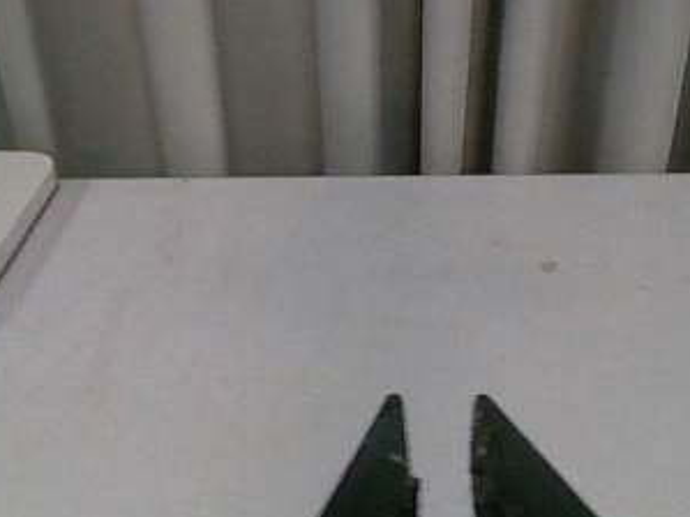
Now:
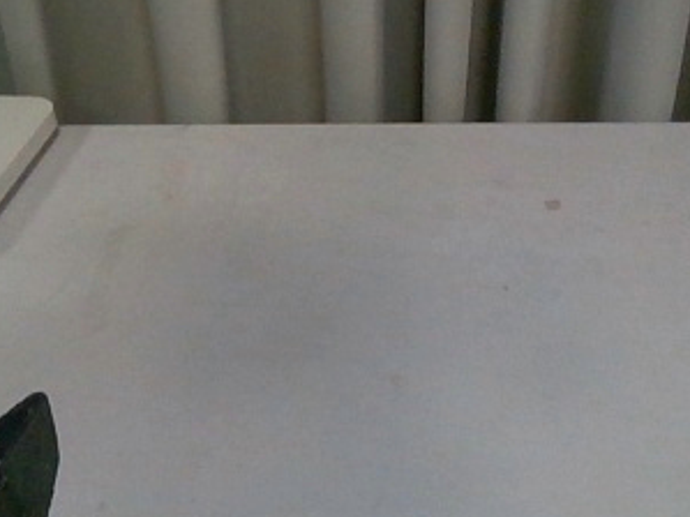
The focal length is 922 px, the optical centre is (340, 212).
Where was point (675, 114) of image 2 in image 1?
[670, 163]
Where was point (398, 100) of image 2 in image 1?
[395, 148]
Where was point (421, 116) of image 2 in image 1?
[418, 167]
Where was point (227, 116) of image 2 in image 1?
[225, 168]
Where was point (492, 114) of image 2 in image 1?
[490, 164]
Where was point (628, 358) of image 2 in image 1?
[622, 438]
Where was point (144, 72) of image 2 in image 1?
[143, 122]
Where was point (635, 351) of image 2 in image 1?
[629, 430]
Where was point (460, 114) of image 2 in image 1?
[457, 164]
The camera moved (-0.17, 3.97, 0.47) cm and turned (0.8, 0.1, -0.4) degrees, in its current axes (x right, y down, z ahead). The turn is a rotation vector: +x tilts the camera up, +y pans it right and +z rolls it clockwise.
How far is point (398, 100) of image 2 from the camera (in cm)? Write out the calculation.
Match in image 1: (395, 148)
Lens distortion: small
Corrected for the turn = (395, 148) rotated by (-0.8, -0.1, 0.4) degrees = (394, 161)
Disparity in y = 161 - 100 = 61 px
Pixels from centre = 161 - 212 = -51 px
Depth = (focal length * move down - pixels from centre * move ahead) / disparity = (922 * 3.97 - (-51) * 0.47) / 61 = (3660.34 - (-23.97)) / 61 = 3684.31 / 61 = 60.4 cm
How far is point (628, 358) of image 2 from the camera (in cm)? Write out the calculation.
Match in image 1: (622, 438)
Lens distortion: small
Corrected for the turn = (622, 438) rotated by (-0.8, -0.1, 0.4) degrees = (620, 454)
Disparity in y = 454 - 358 = 96 px
Pixels from centre = 454 - 212 = 242 px
Depth = (focal length * move down - pixels from centre * move ahead) / disparity = (922 * 3.97 - 242 * 0.47) / 96 = (3660.34 - 113.74) / 96 = 3546.6 / 96 = 36.9 cm
